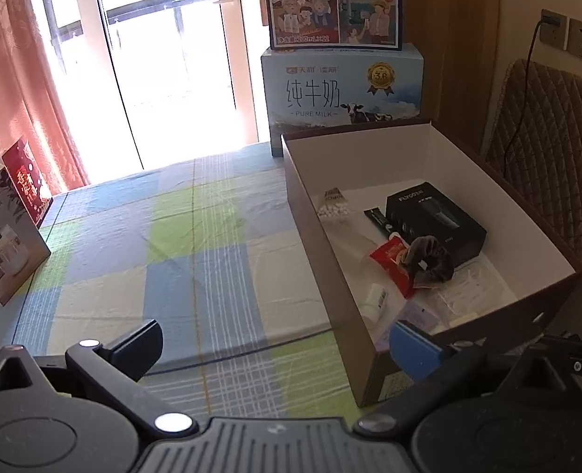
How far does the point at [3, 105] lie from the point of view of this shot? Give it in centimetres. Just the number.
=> 102.3
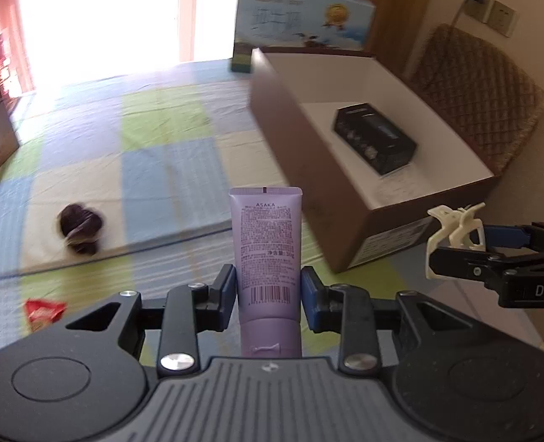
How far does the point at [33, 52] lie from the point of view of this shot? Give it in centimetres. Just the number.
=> 91.8
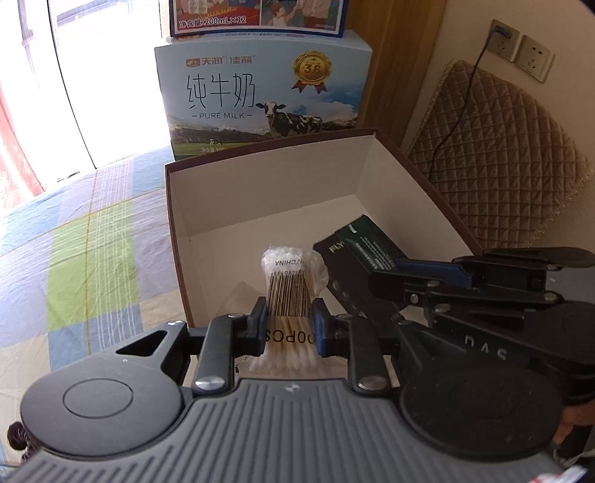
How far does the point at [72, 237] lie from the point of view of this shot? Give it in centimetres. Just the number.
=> 30.9
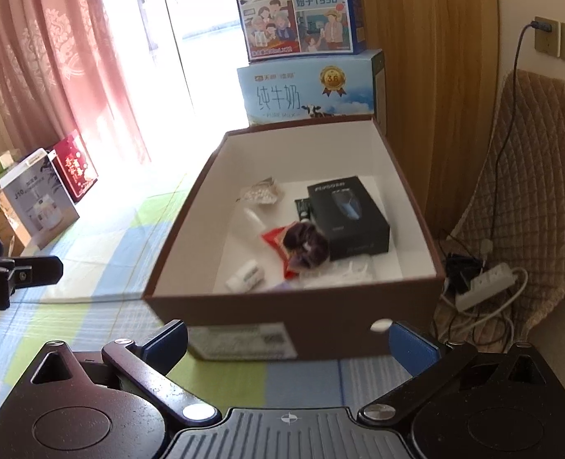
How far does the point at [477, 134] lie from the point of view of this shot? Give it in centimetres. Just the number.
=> 70.7
